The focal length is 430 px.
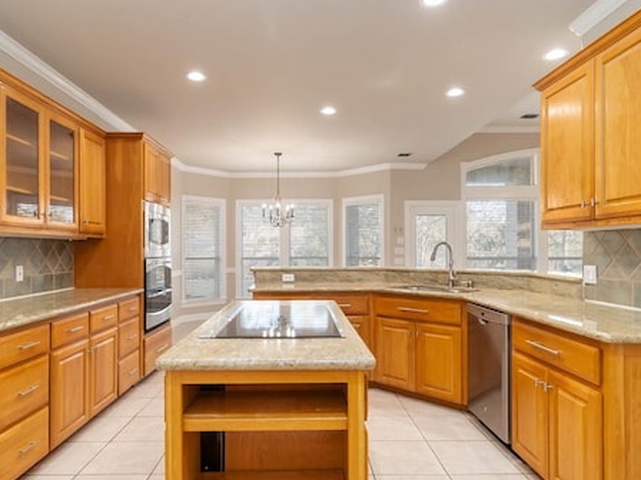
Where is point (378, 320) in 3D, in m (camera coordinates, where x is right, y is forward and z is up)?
(0.49, 3.71, -0.70)

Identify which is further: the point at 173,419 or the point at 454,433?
the point at 454,433

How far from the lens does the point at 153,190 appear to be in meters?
4.03

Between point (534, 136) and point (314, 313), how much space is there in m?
5.85

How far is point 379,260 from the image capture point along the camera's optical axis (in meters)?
7.02

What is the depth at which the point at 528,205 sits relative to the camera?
6848mm

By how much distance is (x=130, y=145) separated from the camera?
378 cm

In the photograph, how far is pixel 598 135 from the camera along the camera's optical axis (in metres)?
2.24

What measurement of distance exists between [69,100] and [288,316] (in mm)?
2906

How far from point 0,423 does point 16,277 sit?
1332 millimetres

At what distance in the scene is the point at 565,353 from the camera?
2018 mm

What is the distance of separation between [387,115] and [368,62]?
133 cm

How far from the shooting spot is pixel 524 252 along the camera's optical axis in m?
6.78

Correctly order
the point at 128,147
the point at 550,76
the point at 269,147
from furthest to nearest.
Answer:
1. the point at 269,147
2. the point at 128,147
3. the point at 550,76

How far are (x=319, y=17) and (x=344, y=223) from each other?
16.1ft

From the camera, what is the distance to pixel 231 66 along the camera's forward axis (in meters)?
3.26

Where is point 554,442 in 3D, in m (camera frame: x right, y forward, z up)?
(1.12, 2.10, -0.98)

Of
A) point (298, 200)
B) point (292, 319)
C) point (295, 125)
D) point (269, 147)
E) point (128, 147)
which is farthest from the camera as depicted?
point (298, 200)

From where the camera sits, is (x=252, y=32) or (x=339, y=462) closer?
(x=339, y=462)

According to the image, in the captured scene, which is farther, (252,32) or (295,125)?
(295,125)

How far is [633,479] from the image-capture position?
1741 millimetres

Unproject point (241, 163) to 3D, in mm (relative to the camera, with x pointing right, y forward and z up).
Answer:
(-1273, 6771, 1193)

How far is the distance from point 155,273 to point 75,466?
1.92 m
